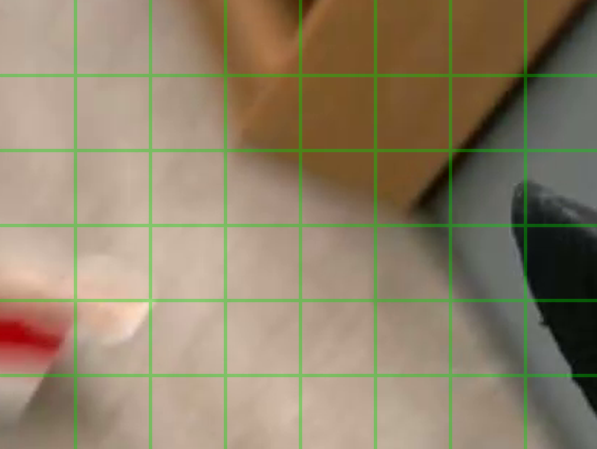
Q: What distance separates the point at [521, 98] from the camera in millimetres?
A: about 900 millimeters
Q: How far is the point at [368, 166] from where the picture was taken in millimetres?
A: about 827 millimeters
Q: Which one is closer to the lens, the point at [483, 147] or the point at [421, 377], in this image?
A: the point at [421, 377]
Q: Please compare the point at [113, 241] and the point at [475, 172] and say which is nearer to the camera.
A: the point at [113, 241]
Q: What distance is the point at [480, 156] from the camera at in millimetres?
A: about 925 millimeters
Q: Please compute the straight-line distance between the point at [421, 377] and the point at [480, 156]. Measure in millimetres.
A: about 386 millimeters
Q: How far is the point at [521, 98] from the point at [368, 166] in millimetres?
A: about 208 millimeters
